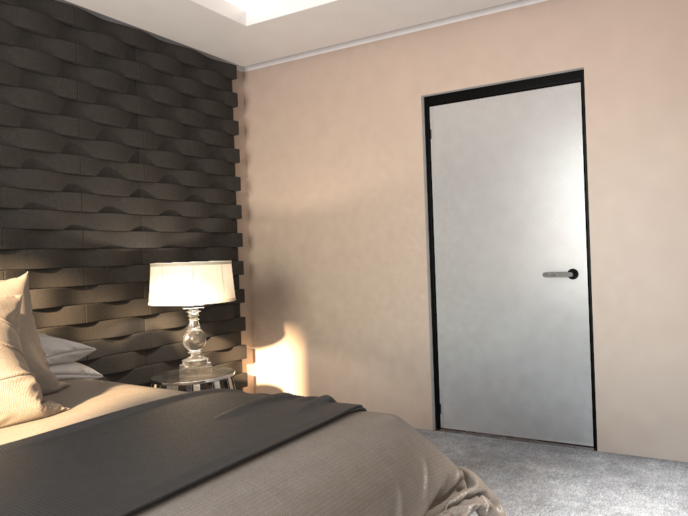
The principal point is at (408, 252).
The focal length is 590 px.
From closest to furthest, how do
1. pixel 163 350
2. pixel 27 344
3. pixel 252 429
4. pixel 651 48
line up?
pixel 252 429 < pixel 27 344 < pixel 651 48 < pixel 163 350

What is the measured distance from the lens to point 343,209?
3988 millimetres

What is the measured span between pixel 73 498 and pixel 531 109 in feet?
9.60

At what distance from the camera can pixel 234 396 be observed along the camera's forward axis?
2103mm

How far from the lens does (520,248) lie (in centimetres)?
346

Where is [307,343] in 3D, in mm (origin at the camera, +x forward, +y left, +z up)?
(4156, 715, -644)

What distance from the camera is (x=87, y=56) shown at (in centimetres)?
322

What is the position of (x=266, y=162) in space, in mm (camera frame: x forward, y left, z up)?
(4306, 1038, 650)

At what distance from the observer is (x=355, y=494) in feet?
5.04

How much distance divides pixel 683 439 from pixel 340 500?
2218 millimetres

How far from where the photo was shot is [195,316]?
10.8 feet

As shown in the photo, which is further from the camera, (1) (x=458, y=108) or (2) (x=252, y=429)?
(1) (x=458, y=108)

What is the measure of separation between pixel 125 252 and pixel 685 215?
3.05 metres

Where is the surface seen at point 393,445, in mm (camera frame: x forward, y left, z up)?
(1826, 49, -596)

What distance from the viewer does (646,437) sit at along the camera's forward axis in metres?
3.10

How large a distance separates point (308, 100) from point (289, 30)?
0.58 meters

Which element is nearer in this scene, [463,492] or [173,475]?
[173,475]

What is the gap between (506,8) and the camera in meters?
3.42

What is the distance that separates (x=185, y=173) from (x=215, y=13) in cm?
102

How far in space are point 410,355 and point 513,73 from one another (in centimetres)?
182

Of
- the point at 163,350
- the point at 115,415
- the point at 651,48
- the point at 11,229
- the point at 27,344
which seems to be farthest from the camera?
the point at 163,350

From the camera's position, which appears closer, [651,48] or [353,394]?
[651,48]

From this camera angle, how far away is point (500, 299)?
3527mm
